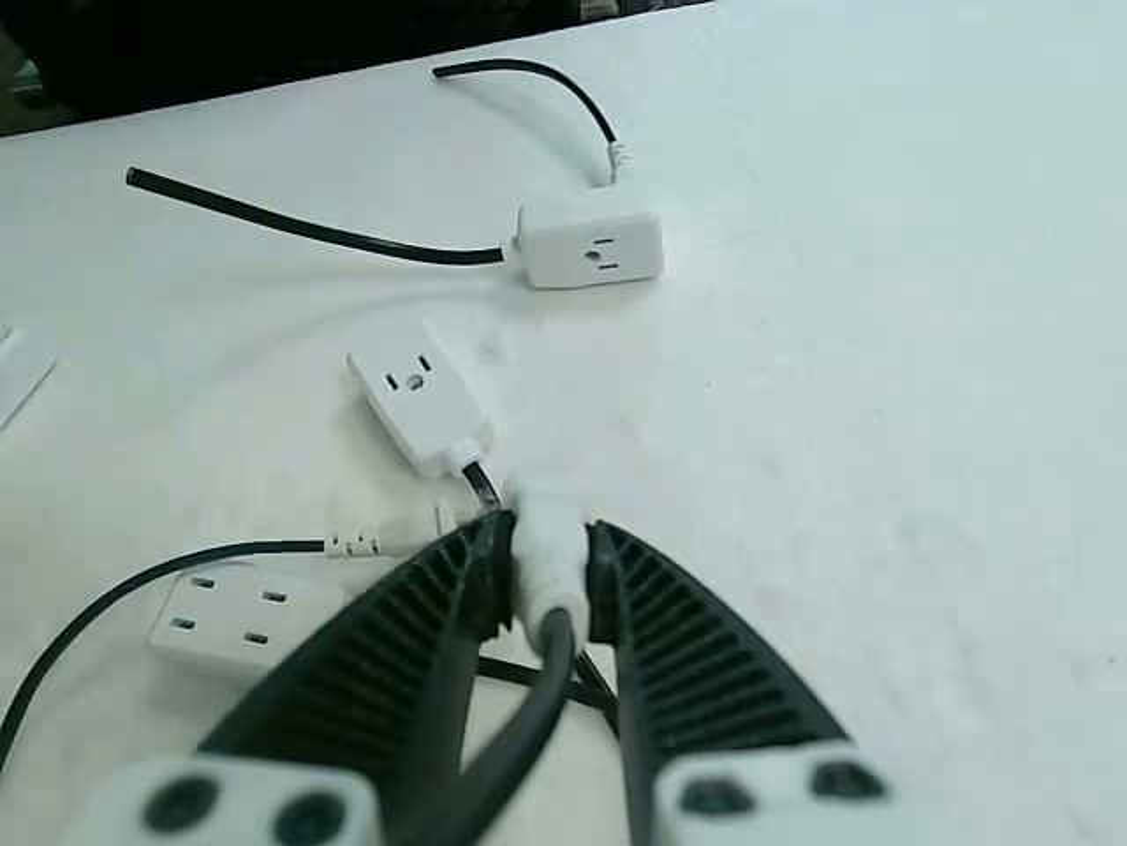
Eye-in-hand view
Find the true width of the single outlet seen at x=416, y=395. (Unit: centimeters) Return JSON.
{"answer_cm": 2.9}
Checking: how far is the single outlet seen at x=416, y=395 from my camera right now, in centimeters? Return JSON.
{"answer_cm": 25.0}
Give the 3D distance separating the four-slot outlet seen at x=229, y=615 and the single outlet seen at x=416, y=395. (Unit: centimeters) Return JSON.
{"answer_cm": 8.2}
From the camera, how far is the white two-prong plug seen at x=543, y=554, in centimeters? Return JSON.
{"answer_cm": 12.7}
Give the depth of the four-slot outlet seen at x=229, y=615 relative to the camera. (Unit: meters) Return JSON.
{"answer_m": 0.218}
